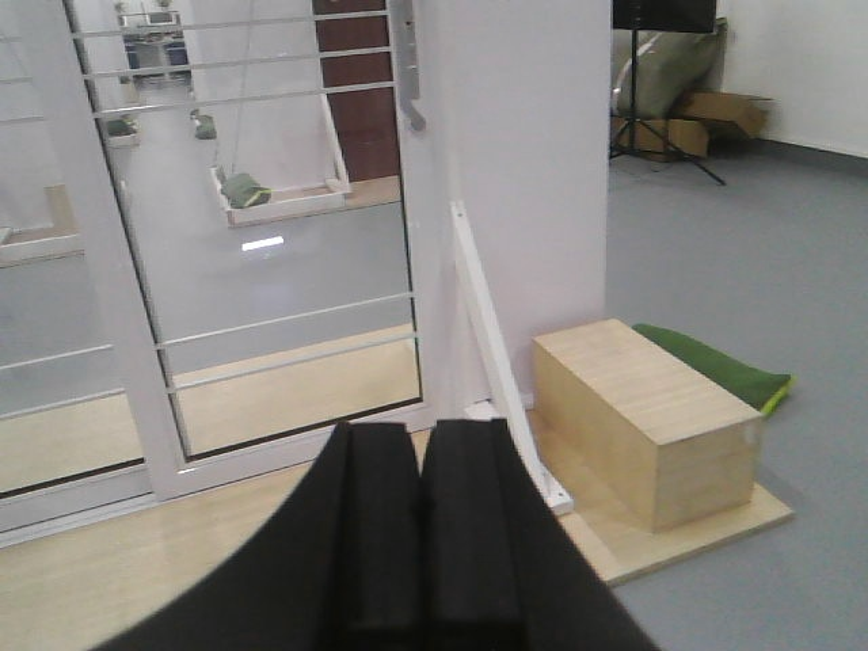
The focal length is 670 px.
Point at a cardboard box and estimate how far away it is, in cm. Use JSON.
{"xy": [670, 440], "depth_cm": 123.1}
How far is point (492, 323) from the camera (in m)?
1.436
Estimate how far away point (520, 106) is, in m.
1.466
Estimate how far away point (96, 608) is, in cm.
123.5
